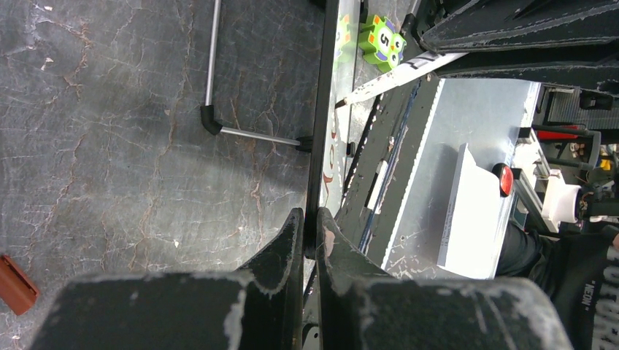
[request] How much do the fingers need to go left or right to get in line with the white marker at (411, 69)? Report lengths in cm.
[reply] right by 5.2
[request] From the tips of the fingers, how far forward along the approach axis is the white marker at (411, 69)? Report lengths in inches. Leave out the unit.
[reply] 2.5
